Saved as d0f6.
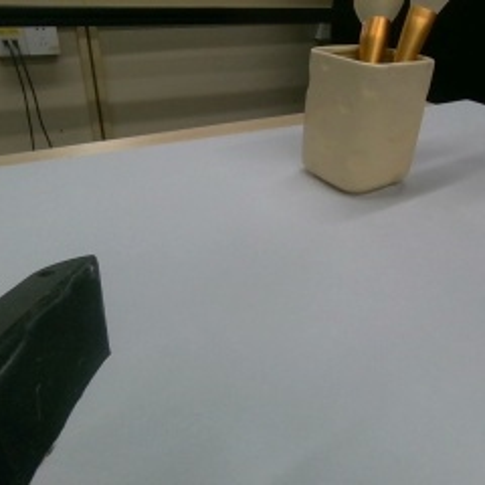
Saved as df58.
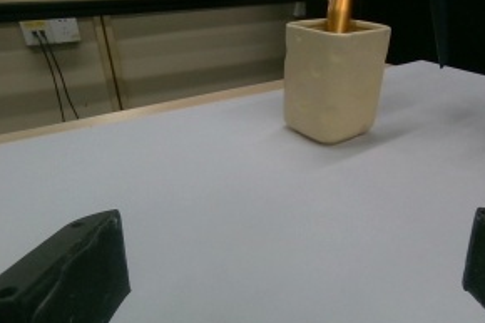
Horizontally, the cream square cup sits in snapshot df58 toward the right.
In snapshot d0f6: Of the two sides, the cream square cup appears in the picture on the right.
